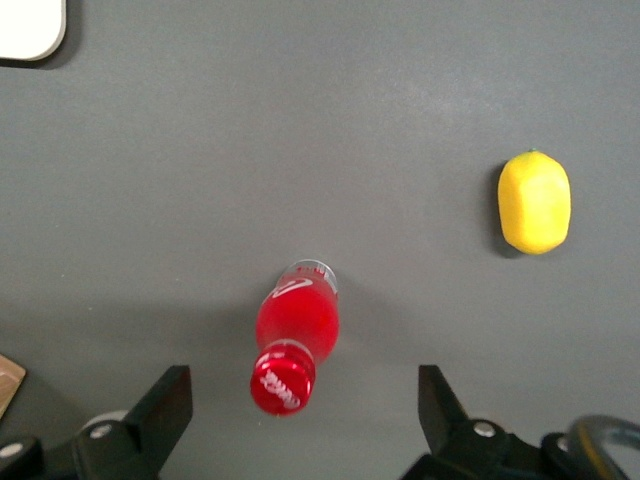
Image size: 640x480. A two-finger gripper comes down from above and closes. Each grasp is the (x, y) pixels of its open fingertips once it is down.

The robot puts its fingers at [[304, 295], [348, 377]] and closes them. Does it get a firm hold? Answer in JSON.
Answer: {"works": false, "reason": "slips"}

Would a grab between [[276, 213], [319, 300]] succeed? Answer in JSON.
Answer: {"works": false, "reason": "misses"}

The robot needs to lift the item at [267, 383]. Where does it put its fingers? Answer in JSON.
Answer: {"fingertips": [[239, 347], [337, 370]]}

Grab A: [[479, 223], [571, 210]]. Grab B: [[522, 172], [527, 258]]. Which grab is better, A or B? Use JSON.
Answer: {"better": "A", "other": "finger_hits_object"}

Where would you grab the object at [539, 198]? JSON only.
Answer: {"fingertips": [[477, 216], [571, 202]]}

